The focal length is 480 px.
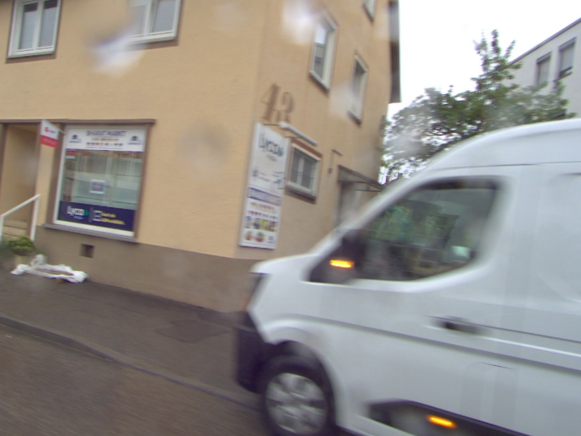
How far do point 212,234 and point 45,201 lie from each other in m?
4.78

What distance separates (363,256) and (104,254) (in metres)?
7.74

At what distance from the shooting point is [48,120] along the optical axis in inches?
423

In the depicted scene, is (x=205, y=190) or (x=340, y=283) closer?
(x=340, y=283)

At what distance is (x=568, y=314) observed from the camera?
281cm

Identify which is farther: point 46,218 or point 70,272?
point 46,218

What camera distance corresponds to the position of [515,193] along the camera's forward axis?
3.10 meters

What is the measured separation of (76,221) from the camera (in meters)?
10.4

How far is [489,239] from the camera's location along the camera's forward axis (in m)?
3.45

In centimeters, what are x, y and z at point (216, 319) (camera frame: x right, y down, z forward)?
(-133, 175, 850)

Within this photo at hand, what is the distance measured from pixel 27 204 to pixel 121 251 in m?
2.87

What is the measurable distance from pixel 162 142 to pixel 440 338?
7556 mm

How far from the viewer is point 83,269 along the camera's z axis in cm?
1007

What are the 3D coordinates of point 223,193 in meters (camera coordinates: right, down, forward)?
(-1.25, -0.45, 8.83)

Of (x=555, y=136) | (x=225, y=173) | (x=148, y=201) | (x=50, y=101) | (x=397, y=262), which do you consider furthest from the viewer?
(x=50, y=101)

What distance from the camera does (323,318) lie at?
3.64 metres

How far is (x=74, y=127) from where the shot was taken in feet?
35.0

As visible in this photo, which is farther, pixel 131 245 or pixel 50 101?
pixel 50 101

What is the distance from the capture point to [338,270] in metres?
3.58

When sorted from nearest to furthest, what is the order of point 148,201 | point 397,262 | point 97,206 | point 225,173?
point 397,262, point 225,173, point 148,201, point 97,206

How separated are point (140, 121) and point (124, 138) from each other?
69 cm

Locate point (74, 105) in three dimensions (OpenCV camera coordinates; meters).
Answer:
(-4.97, -2.50, 10.62)

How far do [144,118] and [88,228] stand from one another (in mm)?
2661
